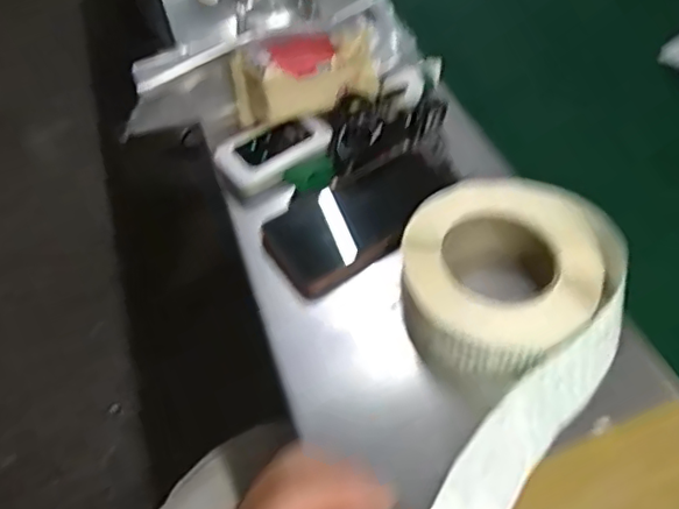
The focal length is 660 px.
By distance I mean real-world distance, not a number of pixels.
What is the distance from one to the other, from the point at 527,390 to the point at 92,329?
46.45 inches

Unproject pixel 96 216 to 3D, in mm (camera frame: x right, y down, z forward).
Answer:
(-599, -104, 1655)

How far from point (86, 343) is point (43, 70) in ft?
2.614

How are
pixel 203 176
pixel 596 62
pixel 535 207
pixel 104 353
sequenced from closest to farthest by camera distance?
pixel 535 207 < pixel 596 62 < pixel 104 353 < pixel 203 176

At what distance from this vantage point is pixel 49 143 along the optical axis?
1716 mm

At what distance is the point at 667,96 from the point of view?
3.465 feet

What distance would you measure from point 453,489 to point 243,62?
0.382m

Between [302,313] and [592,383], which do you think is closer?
[592,383]

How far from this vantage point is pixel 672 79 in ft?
3.413

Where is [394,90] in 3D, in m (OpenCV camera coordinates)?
(0.052, -0.155, 0.603)

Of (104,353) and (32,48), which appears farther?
(32,48)

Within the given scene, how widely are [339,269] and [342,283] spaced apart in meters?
0.013

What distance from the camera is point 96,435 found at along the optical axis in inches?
48.22

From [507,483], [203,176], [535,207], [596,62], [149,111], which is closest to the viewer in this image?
[507,483]

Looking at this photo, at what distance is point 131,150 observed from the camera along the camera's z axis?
65.45 inches

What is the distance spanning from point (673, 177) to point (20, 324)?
1.310 metres

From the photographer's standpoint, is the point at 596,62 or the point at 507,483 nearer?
the point at 507,483

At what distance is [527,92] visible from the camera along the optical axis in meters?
1.060

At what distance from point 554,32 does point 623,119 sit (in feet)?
0.659

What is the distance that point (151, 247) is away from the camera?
1.555 m

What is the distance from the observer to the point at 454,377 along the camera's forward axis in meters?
0.464

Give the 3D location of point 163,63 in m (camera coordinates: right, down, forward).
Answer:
(-0.156, -0.171, 0.572)

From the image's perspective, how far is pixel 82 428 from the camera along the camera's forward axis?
1.229 m
